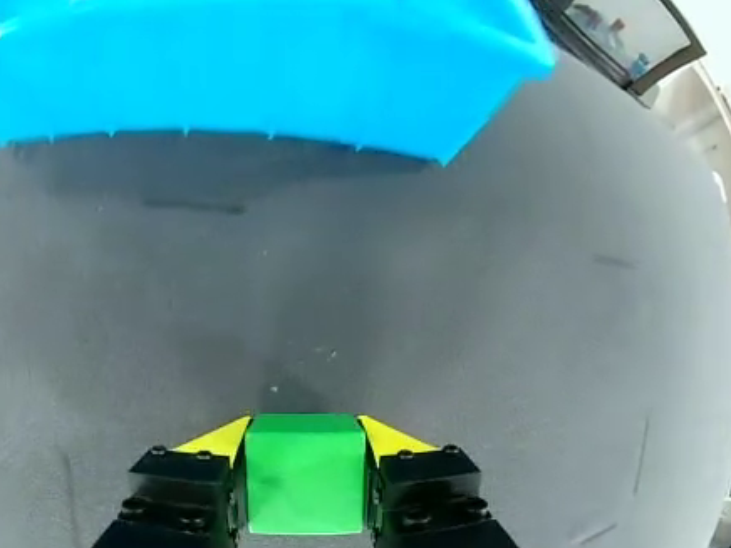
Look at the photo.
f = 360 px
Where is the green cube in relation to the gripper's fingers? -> Between the two fingers.
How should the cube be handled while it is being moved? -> Keep a steady, even grip on its two opposite sides so that it does not slip.
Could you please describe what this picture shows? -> A gripper with black and yellow fingers holds a green cube above a dark grey surface, with a bright blue plastic container farther away and part of a room visible at the upper right.
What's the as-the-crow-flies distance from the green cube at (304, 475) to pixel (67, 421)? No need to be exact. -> 86 millimeters
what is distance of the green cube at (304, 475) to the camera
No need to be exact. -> 81 millimeters
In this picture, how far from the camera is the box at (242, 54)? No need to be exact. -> 82 millimeters
